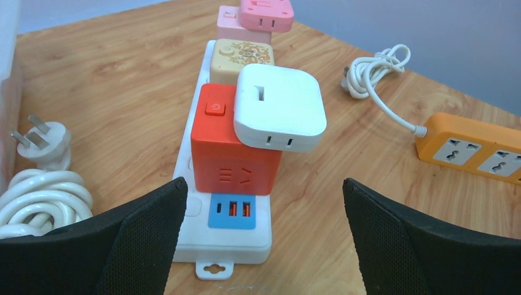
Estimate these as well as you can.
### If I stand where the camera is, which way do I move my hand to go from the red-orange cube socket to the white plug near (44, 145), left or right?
left

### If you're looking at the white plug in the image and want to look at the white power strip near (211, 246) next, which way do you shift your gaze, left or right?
right

